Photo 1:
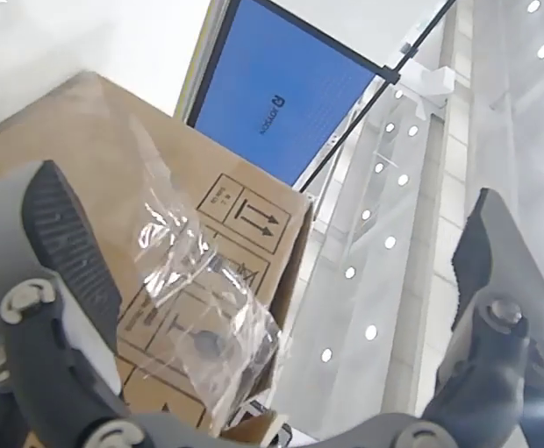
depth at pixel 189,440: 2.6 in
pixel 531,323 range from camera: 3.4 in
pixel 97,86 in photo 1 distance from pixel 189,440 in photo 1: 9.1 in
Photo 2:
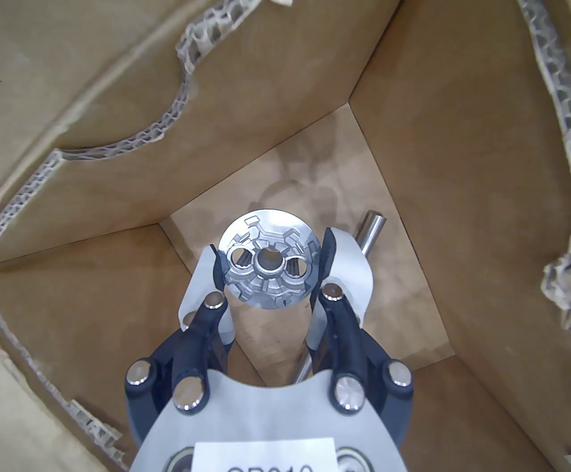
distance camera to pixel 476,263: 4.7 in
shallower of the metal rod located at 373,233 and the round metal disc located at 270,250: the round metal disc
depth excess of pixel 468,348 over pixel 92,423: 3.4 in
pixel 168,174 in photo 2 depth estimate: 4.9 in
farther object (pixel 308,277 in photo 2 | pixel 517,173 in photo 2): pixel 308,277 in photo 2
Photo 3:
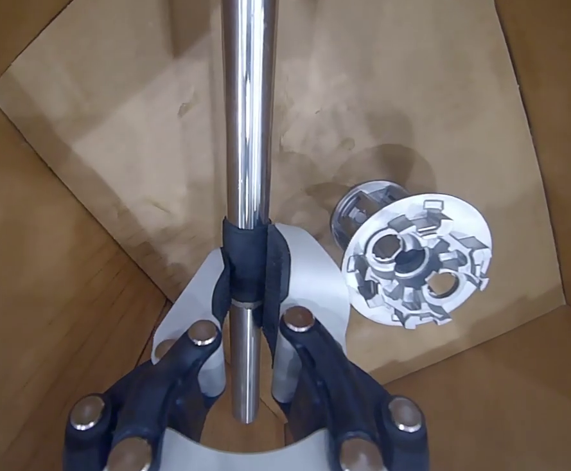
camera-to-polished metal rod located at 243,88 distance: 3.5 in
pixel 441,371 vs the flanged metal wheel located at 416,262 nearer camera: the flanged metal wheel located at 416,262
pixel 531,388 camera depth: 7.7 in
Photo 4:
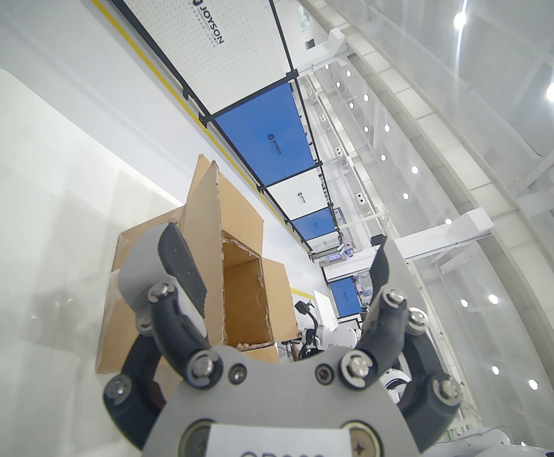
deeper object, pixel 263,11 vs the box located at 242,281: pixel 263,11
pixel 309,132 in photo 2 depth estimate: 7.7 in
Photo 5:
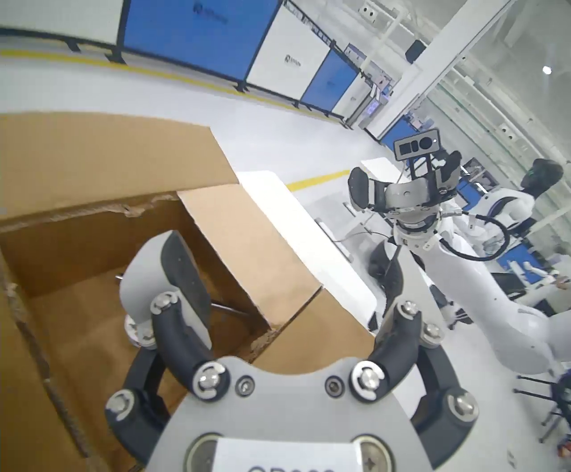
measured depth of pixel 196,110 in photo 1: 119.2 in
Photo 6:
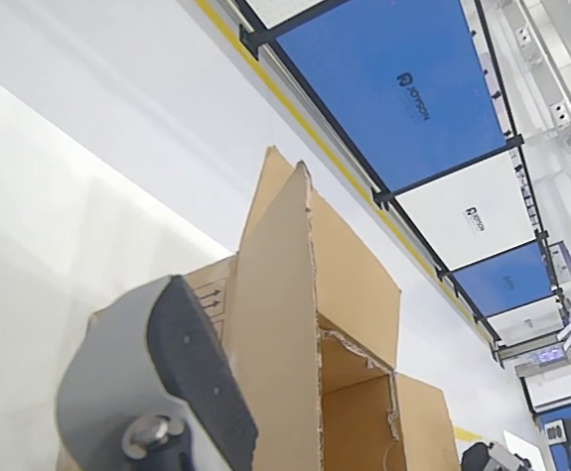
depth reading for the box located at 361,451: 21.9 in
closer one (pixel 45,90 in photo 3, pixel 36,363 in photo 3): pixel 36,363 in photo 3
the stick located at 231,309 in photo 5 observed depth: 15.3 in
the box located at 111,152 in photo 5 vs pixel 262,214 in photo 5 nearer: the box located at 111,152 in photo 5
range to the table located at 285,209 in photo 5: 28.2 in
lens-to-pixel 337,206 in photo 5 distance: 94.8 in
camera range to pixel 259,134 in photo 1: 118.1 in
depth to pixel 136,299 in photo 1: 7.3 in
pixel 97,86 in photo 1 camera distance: 9.6 in
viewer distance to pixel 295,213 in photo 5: 28.9 in
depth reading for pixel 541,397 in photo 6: 211.1 in
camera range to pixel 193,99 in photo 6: 80.0 in
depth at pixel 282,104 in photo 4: 92.4 in
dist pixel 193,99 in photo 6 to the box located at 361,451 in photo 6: 67.8 in
